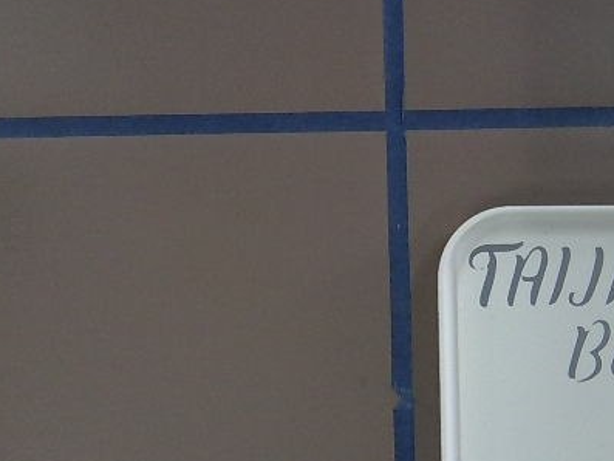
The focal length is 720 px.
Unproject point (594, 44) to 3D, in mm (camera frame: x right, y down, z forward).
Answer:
(144, -93, 358)

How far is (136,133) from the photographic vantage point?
1.174 feet

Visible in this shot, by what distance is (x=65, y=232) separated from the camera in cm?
35.6

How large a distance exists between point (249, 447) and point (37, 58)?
217mm

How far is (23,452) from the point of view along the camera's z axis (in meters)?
0.351

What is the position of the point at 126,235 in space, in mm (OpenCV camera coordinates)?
(-88, 3, 356)

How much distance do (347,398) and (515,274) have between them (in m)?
0.103

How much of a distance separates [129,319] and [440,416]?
0.159 metres

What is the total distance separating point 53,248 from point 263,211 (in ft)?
0.341

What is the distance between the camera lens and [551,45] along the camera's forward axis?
14.09 inches

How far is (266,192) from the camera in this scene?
356 millimetres

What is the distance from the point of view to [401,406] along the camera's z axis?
35.0 cm

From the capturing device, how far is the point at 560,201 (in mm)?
354

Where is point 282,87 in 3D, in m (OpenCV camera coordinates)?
(-0.012, -0.071, 0.358)

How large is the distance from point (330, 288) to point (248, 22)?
0.137 meters

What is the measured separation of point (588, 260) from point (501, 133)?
0.249 feet

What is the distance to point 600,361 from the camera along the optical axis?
349 mm

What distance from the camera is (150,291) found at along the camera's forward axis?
1.162ft
